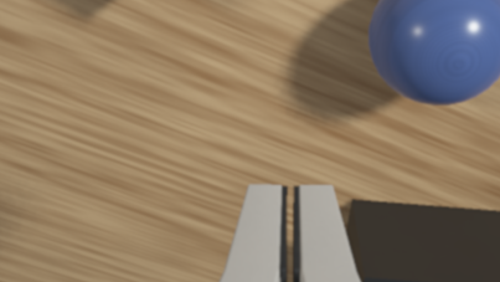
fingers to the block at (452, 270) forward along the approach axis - 10.0 centimeters
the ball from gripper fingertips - 11.2 centimeters
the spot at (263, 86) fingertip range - 16.1 centimeters
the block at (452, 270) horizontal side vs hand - right
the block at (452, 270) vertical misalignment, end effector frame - down 12.5 centimeters
